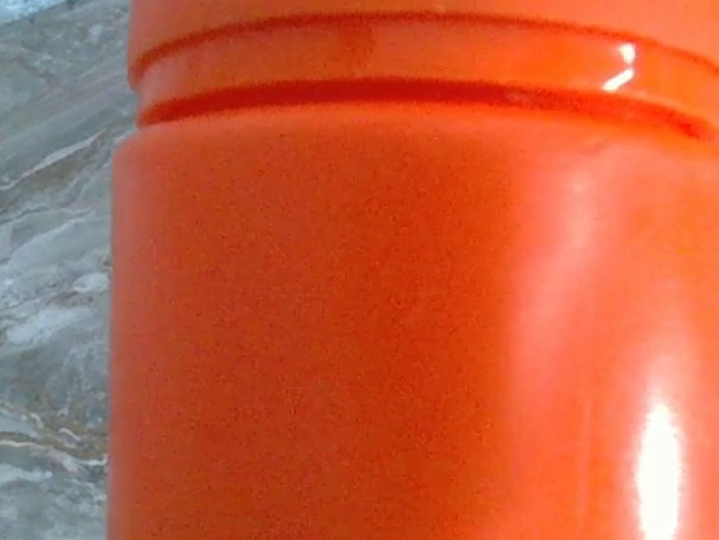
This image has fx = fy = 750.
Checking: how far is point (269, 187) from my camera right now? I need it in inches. It's roughly 1.9 inches from the lens.
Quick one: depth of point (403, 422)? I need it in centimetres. Estimated at 4.8 centimetres.
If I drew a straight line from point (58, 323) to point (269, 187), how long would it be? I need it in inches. Close to 13.5 inches.
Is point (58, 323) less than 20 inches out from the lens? Yes.
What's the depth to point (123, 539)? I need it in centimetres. Approximately 5.7 centimetres.
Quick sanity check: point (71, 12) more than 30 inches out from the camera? No.
